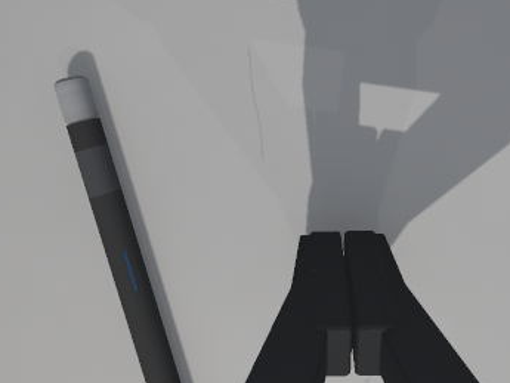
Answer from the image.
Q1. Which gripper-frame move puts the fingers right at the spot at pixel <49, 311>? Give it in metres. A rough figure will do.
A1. left 0.09; down 0.03; forward 0.01

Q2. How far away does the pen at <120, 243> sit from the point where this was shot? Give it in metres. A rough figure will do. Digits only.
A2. 0.14

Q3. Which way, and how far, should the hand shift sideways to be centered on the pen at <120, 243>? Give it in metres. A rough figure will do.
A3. left 0.06

